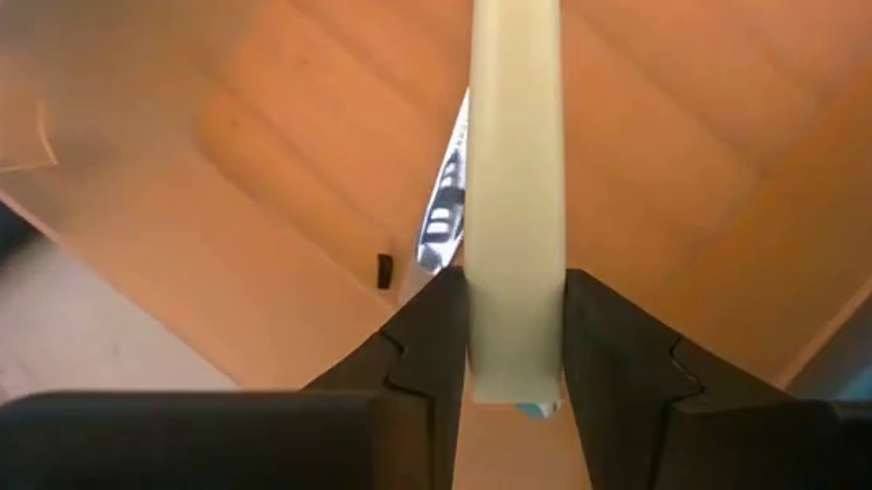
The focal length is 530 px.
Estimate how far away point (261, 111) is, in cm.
18.3
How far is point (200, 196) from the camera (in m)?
0.190
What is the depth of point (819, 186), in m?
0.155
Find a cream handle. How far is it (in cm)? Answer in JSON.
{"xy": [514, 150], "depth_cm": 10.2}
